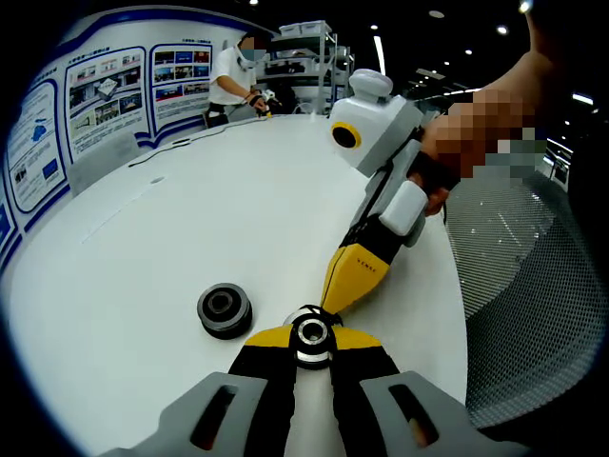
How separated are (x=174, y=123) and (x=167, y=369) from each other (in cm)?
259.8

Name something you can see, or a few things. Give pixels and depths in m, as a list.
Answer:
- person (233, 75): 1.051 m

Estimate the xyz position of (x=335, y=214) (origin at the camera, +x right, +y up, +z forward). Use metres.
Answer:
(0.036, 0.025, 0.266)

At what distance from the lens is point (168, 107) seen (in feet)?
5.04

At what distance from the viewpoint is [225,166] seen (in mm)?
424

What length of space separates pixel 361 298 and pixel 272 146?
0.53 metres

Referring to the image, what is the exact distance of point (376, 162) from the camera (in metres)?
0.16

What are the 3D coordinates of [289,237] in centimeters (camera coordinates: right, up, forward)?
(-2.1, -0.4, 22.6)

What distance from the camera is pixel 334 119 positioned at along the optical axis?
0.476ft

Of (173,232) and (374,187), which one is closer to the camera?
(374,187)

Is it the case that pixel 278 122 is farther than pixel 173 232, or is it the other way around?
pixel 278 122

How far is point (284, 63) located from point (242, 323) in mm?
2806

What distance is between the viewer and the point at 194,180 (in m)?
0.36

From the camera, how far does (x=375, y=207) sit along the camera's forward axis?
127mm

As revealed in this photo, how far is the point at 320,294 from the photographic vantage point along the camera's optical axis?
167mm

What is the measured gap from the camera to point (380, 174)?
0.548ft

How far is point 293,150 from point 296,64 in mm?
2257

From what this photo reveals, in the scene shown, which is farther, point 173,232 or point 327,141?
point 327,141
